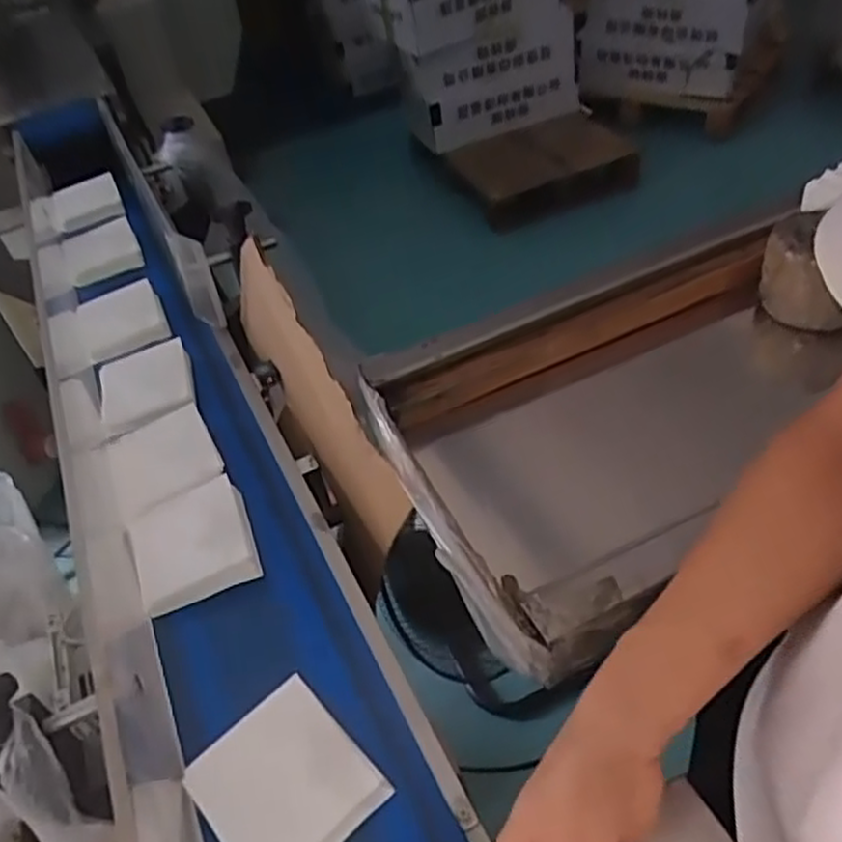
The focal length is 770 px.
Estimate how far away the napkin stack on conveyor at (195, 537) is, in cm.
63.0
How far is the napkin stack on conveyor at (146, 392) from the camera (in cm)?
78.9
